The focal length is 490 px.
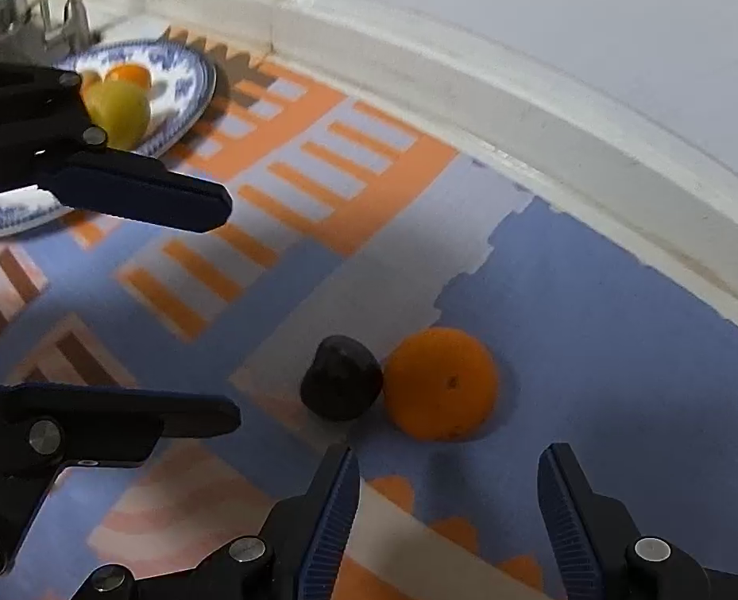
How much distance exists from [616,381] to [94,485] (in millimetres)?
223

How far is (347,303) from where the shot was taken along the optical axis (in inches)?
8.35

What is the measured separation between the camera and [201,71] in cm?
30.3

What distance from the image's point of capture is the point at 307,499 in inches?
3.74

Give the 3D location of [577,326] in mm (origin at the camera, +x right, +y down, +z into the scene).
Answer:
(96, 12, 211)

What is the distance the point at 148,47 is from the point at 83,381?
289 mm

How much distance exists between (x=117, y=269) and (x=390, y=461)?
0.514 feet

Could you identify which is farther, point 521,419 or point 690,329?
point 690,329

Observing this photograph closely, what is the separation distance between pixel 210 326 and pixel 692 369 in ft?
0.740

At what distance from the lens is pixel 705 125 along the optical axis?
204 mm

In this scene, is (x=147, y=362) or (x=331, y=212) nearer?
(x=147, y=362)

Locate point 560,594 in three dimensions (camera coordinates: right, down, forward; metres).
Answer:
(0.065, 0.106, 0.142)

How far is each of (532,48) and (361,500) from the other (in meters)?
0.249

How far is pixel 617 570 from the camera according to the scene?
6.6 centimetres

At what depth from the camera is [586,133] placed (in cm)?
24.3

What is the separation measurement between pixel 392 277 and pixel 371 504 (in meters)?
0.102

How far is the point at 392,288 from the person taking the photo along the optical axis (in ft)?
0.718

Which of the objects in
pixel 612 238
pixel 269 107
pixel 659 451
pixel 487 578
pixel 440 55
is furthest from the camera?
pixel 269 107

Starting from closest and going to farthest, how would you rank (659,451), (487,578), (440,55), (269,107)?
(487,578) → (659,451) → (440,55) → (269,107)

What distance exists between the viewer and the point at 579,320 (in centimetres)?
21.3

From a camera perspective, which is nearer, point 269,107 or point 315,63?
point 269,107

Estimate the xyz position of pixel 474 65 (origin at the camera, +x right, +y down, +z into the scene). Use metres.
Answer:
(0.059, -0.143, 0.269)

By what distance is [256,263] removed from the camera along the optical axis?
222 mm
